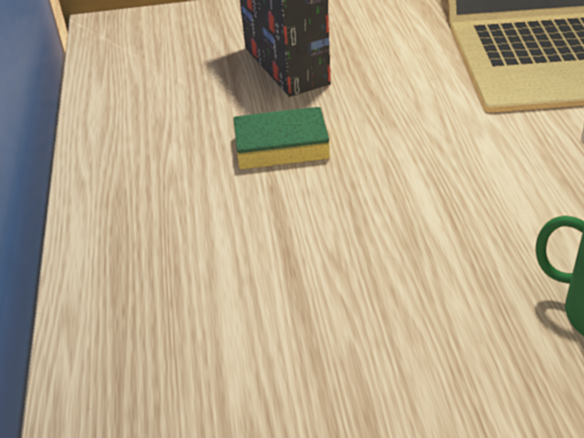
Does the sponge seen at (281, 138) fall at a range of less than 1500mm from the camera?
Yep

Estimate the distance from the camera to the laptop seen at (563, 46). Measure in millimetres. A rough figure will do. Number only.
1045

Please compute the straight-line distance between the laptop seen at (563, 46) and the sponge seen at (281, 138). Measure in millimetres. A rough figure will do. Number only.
426

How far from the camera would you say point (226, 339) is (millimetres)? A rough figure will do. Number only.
720

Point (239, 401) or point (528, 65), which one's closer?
point (239, 401)

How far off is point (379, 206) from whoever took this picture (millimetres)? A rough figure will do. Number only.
845

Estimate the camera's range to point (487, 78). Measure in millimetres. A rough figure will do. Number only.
999

